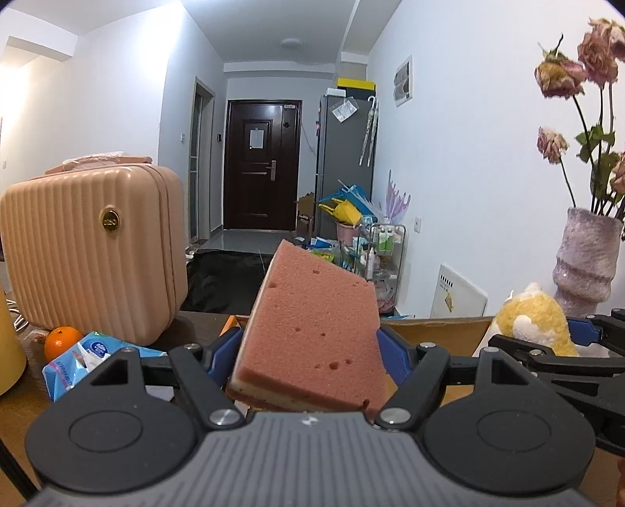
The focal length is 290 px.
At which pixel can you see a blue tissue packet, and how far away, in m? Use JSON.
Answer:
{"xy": [86, 359], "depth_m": 0.204}

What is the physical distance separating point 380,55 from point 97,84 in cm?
282.6

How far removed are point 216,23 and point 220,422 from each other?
3.694 meters

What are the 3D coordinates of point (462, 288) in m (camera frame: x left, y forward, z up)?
(-0.651, 1.141, -0.120)

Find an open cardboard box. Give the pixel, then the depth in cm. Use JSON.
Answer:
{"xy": [441, 332], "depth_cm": 33.2}

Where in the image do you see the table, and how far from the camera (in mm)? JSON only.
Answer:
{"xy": [203, 324], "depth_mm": 419}

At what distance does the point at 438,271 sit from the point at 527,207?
2.288ft

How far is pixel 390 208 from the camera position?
2.204 meters

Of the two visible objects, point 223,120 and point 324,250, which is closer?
point 324,250

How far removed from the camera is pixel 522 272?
77.7 cm

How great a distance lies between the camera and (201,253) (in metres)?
1.133

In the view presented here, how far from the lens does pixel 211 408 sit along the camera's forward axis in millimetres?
62

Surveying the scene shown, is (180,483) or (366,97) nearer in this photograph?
(180,483)

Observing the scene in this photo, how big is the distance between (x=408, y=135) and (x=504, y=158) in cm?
107.3

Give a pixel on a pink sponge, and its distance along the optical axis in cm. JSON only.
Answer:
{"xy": [313, 332], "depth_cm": 13.0}

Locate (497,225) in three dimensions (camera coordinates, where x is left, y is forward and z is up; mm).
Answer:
(-692, 925, 131)

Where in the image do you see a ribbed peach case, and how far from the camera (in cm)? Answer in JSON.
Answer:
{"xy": [94, 250], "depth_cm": 27.4}

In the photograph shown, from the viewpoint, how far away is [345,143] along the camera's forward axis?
267.2 cm

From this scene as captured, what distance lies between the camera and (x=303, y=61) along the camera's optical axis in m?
3.560

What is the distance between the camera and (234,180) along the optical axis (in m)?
4.368

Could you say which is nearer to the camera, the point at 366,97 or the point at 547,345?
the point at 547,345

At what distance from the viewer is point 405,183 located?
6.242ft
